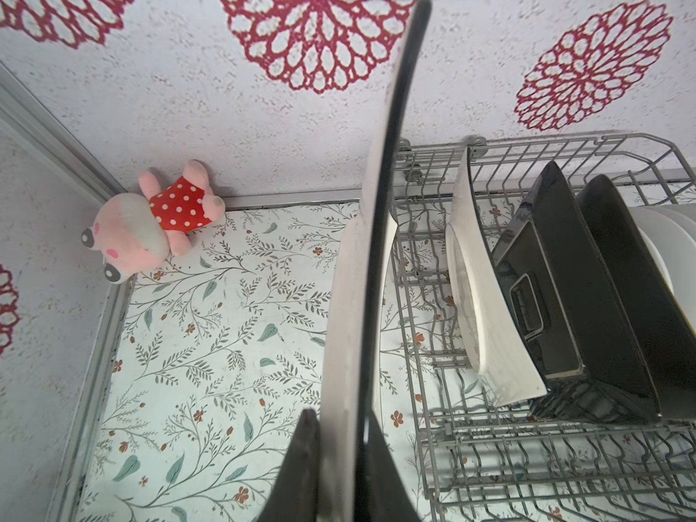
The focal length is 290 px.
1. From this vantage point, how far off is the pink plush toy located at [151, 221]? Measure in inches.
~16.9 inches
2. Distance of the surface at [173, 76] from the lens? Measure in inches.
~13.8 inches
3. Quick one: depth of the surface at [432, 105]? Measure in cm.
~42.6 centimeters
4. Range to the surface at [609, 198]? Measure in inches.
~10.9 inches
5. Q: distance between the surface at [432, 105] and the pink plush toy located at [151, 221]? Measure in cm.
~44.4 centimeters
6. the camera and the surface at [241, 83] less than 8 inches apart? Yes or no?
No
